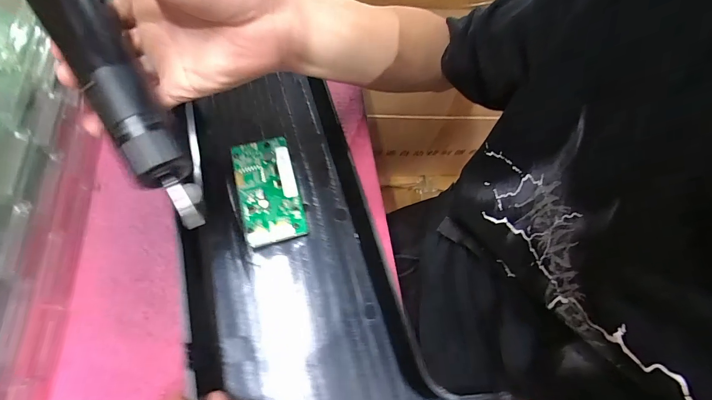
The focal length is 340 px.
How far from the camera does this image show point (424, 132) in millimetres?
735

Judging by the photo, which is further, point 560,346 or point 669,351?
point 560,346

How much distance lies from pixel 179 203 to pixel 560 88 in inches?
11.27

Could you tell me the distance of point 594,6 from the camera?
0.232 metres

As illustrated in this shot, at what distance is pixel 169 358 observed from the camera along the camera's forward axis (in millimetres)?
240

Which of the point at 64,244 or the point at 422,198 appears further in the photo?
the point at 422,198

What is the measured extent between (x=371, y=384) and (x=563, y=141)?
0.248 m

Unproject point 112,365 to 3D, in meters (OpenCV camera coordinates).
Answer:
(-0.169, 0.115, 0.238)

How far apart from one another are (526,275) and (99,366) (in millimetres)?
370

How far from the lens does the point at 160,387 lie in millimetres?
233

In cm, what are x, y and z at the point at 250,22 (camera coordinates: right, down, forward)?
(-6.0, -10.0, 19.4)

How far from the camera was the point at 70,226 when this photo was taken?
268 mm

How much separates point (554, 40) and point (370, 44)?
137 mm

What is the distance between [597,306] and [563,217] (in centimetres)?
7.4

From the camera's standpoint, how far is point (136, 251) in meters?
0.272

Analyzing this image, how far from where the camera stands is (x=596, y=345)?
259 mm

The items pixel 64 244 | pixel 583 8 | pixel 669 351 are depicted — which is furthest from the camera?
pixel 64 244

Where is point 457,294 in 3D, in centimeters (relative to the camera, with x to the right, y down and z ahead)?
(12.5, 11.6, 42.1)

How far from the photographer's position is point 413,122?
27.55 inches

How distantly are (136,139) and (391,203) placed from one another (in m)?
0.801

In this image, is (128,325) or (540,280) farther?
(540,280)

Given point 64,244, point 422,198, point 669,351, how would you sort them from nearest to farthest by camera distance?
1. point 669,351
2. point 64,244
3. point 422,198

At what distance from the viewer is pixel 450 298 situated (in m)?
0.424
